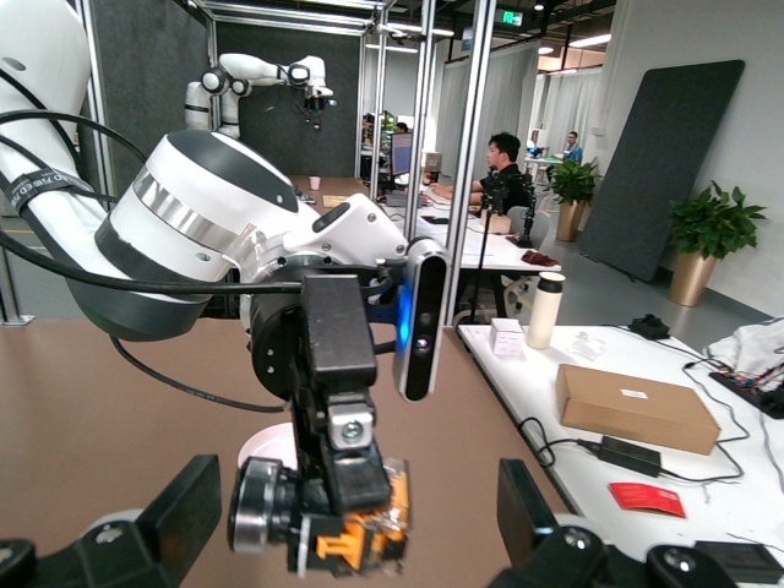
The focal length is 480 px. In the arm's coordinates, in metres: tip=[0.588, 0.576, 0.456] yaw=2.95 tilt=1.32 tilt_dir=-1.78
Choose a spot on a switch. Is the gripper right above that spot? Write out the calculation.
Switch: at (355, 534)
Where the gripper would land: below the picture
Offset right in the picture: about -0.003 m
Offset up in the picture: about 0.054 m
Picture right, in the arm's axes = (cos(yaw), sin(yaw)) = (cos(2.95), sin(2.95)) = (-0.982, 0.190)
Picture up, in the arm's axes = (-sin(yaw), cos(yaw)) = (-0.190, -0.982)
Move = offset right * picture right + offset up * picture up = -0.003 * (-0.982, 0.190) + 0.054 * (-0.190, -0.982) = (-0.007, -0.054) m
Target = tip + move = (0.588, 0.576) + (-0.007, -0.054) = (0.581, 0.522) m
Distance to move = sqrt((-0.007)^2 + (-0.054)^2) = 0.054 m
Lined up (within 0.02 m)? 0.054 >= 0.02, so no
